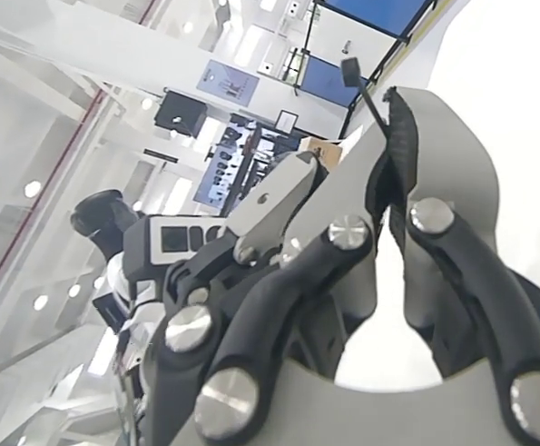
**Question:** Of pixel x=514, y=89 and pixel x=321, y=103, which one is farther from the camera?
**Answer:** Pixel x=321, y=103.

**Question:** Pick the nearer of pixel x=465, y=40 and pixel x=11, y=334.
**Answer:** Pixel x=465, y=40.

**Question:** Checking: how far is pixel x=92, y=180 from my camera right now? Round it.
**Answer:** 24 ft.

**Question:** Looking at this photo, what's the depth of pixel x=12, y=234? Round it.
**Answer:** 24 ft.

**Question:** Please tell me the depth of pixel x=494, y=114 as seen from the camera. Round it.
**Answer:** 1 ft.

